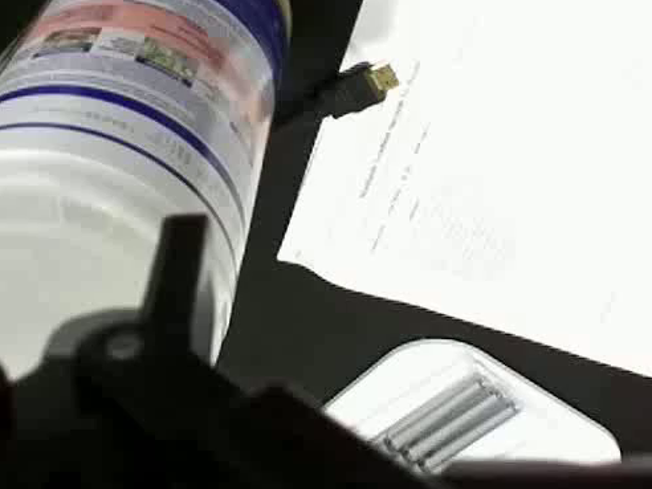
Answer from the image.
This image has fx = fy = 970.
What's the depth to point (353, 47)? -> About 466 millimetres.
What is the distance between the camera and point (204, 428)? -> About 95 millimetres.
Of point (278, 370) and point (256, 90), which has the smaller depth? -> Point (256, 90).
